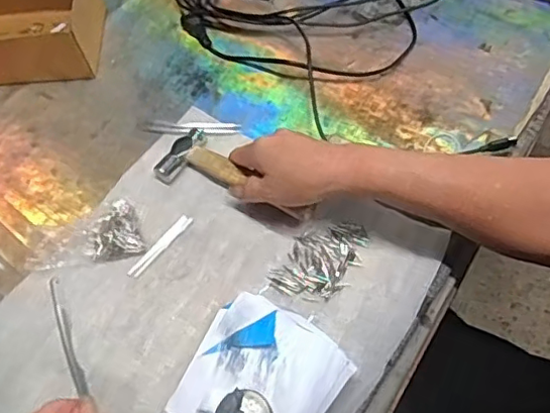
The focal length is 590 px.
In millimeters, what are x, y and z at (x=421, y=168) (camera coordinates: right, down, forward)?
(109, -29, 433)

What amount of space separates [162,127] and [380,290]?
0.273 meters

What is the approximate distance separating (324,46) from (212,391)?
37.5 centimetres

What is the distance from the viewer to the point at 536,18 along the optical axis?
61.7 centimetres

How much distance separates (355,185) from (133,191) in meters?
0.223

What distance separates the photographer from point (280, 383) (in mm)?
423

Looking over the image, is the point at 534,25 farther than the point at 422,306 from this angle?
Yes

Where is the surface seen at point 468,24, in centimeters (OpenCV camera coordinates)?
(21.1, -19.7, 62.7)

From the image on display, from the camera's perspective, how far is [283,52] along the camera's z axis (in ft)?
2.094

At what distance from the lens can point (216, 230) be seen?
1.747 ft

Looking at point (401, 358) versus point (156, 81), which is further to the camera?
point (156, 81)

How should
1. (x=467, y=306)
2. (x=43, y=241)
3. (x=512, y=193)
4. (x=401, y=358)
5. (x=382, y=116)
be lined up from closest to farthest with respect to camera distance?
(x=512, y=193) → (x=401, y=358) → (x=43, y=241) → (x=382, y=116) → (x=467, y=306)

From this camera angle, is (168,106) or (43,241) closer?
(43,241)

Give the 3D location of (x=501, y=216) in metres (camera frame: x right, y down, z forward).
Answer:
(0.158, 0.007, 0.405)

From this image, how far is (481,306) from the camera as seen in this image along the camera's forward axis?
1003 mm

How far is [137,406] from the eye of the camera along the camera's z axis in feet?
1.520

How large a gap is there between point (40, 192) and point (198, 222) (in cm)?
15.5

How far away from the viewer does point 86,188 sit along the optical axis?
1.848ft

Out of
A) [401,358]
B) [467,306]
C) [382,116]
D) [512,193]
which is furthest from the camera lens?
[467,306]

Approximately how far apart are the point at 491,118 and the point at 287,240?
0.235 meters

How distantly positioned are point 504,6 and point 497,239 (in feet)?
1.117

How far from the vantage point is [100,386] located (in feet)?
1.559

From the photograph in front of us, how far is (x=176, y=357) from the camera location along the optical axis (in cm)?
48.2
